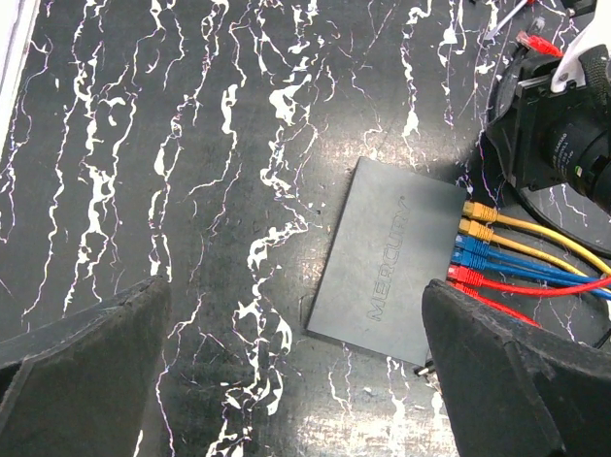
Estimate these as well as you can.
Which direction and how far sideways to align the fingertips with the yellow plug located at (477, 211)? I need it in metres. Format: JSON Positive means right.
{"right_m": 0.158}
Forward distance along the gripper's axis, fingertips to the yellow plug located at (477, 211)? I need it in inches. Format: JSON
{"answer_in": 6.8}
